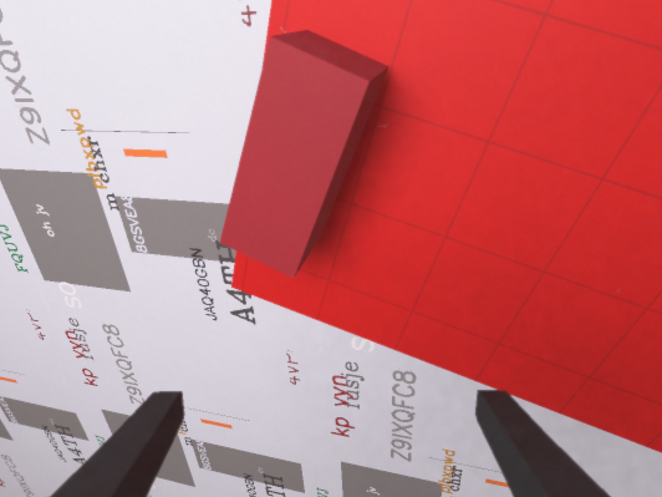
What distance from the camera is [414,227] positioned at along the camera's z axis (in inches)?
7.67

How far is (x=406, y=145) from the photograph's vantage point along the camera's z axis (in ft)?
0.587

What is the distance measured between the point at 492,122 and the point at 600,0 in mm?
47

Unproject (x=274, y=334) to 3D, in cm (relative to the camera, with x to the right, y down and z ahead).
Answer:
(-3.2, 4.9, 25.0)

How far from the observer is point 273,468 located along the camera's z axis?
12.37 inches

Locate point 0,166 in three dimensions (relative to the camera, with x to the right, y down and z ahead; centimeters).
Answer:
(-18.3, -4.5, 24.7)

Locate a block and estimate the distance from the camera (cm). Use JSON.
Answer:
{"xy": [298, 146], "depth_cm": 15.3}

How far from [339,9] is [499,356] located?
16.9cm

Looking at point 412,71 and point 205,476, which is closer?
point 412,71

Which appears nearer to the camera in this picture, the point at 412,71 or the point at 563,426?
the point at 412,71

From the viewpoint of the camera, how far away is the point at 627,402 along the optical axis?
8.13 inches

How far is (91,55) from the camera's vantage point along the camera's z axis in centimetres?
20.0

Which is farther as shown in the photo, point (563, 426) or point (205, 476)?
point (205, 476)

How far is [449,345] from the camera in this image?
0.721 ft

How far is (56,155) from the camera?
0.763 feet

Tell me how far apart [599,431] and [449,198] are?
14.6cm

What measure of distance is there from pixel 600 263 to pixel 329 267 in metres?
0.117

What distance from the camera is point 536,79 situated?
0.510ft
